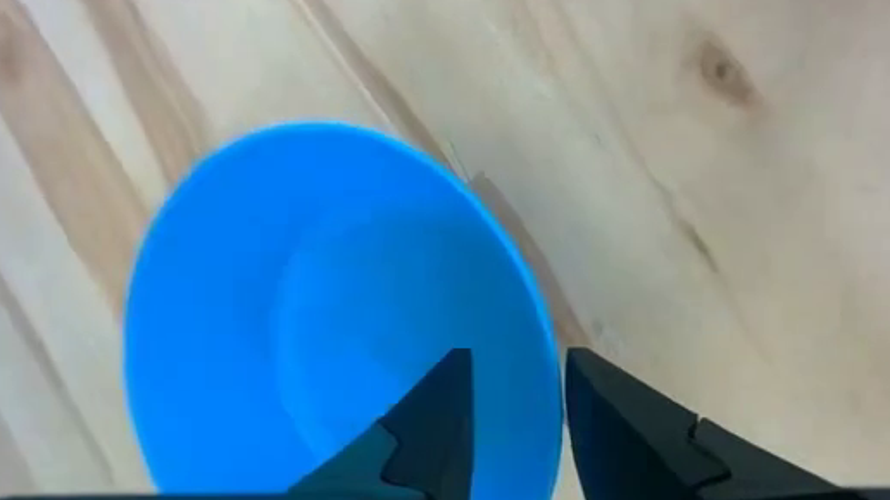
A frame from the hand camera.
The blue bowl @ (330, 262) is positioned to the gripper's left.
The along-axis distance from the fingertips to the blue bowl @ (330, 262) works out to 65 mm.
